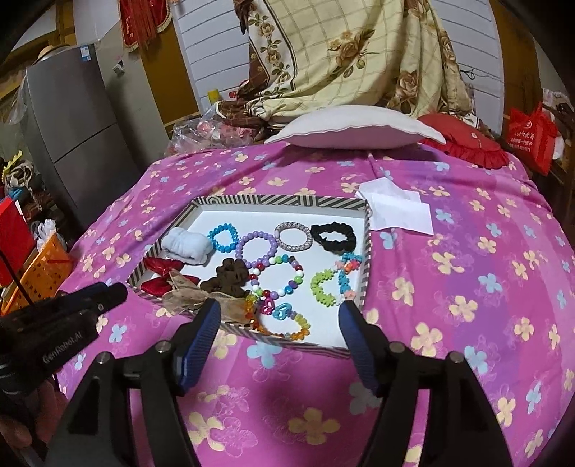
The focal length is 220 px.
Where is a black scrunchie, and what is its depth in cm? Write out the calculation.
Position in the image: (330, 245)
Opposite edges: (313, 238), (355, 236)
Apparent size = sqrt((355 - 313)^2 + (238 - 236)^2) = 42 px
Physical size: about 6.1 cm
Depth = focal length * physical size / apparent size = 220 * 6.1 / 42 = 32.0 cm
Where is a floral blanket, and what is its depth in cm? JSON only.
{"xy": [260, 412], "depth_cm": 16.9}
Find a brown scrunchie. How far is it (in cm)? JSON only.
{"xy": [232, 274], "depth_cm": 27.5}
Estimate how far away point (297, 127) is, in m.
0.460
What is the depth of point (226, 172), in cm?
58.9
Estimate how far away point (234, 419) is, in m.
0.166
